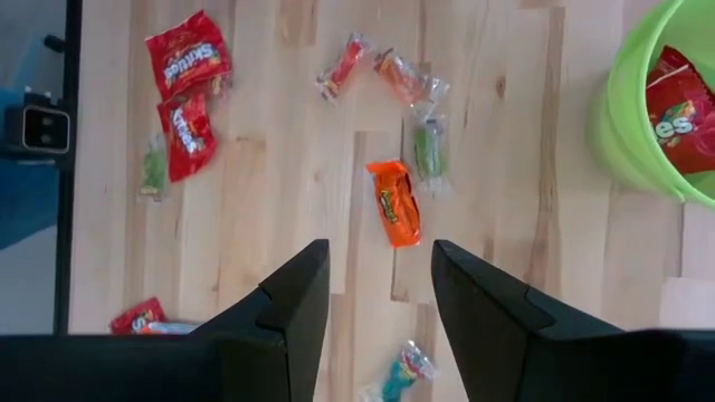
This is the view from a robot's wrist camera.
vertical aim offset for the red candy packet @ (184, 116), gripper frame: Up by 0.6 cm.
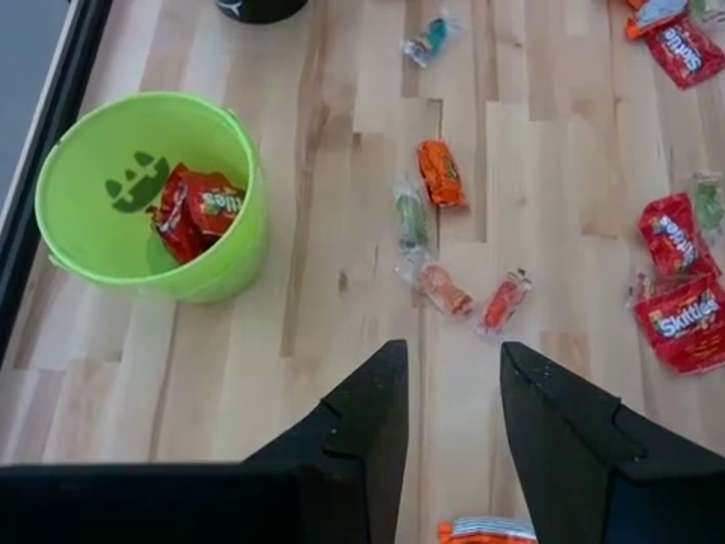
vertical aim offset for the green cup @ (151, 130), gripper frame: Up by 3.3 cm.
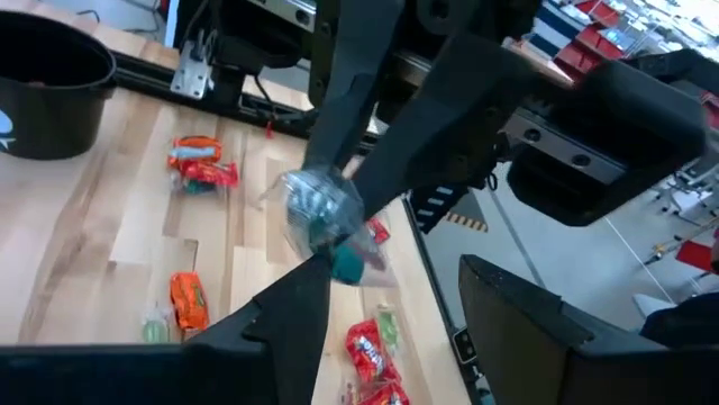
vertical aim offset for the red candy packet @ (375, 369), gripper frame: Down by 27.7 cm.
